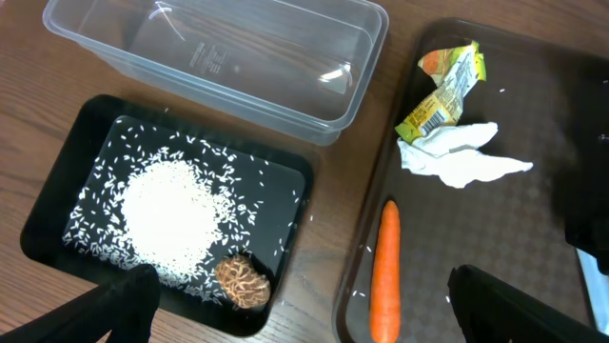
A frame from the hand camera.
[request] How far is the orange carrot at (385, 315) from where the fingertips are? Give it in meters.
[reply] Roughly 0.244 meters
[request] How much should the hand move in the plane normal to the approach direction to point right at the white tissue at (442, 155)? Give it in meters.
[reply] Right by 0.144 meters, down by 0.056 meters
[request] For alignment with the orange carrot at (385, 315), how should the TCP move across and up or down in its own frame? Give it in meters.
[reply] Right by 0.077 meters, down by 0.186 meters
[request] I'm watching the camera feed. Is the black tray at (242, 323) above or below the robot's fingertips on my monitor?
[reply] Below
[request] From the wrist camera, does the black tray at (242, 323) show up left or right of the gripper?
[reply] Left
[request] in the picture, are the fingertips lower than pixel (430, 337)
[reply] Nope
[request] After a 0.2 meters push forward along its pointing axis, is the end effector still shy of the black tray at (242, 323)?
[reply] Nope
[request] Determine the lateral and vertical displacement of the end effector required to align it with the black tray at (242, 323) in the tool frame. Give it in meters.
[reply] Left by 0.067 meters, down by 0.210 meters
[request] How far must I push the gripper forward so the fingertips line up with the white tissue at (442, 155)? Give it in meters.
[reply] Roughly 0.230 meters
